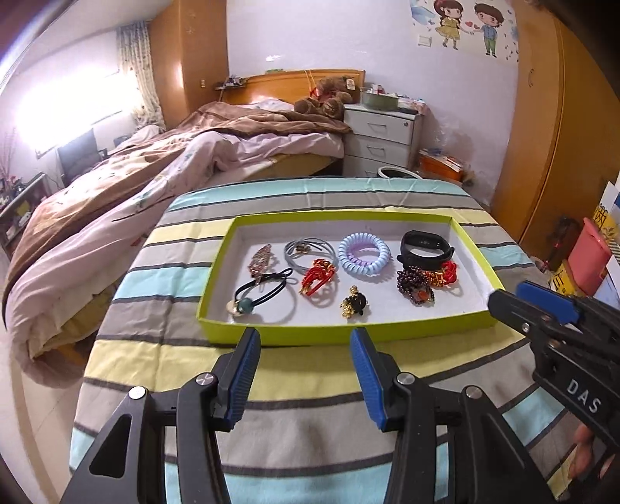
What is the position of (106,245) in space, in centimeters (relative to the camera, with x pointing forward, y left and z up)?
(42.4, 48.9, 6.2)

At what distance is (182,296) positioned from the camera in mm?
220

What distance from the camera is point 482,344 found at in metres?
0.17

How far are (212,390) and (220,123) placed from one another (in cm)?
182.1

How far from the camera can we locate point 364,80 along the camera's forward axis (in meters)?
1.21

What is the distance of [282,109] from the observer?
139.4cm

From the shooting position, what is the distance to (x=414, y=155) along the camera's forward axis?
3.842ft

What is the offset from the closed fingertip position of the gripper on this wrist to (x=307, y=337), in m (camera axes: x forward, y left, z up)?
(0.040, 0.000, -0.014)

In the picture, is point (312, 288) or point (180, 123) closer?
point (312, 288)

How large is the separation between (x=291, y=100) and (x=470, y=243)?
6.322ft

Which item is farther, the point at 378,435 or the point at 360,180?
the point at 360,180

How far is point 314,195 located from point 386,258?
0.587 ft

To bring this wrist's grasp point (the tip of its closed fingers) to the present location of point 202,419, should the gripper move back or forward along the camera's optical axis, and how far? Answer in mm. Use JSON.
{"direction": "back", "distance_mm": 75}

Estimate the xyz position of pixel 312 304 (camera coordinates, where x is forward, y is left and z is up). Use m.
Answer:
(0.213, -0.004, -0.029)

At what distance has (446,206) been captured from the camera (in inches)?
13.84

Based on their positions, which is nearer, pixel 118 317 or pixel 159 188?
pixel 118 317

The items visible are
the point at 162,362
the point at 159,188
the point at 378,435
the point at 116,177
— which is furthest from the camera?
the point at 116,177

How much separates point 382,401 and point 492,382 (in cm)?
16.4

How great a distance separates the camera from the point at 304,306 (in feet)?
0.69

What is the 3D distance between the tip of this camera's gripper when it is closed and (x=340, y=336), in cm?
4.9

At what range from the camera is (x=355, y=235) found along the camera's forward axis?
0.26 metres

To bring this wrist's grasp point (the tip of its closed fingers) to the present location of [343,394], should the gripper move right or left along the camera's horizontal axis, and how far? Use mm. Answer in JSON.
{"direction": "right", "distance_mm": 26}

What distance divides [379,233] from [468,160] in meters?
1.54

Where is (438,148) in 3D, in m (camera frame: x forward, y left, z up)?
(1.253, -0.871, 0.814)

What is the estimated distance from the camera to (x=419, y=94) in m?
1.12

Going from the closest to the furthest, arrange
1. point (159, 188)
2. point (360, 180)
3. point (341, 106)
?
point (360, 180)
point (159, 188)
point (341, 106)

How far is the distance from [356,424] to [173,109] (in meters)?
2.78
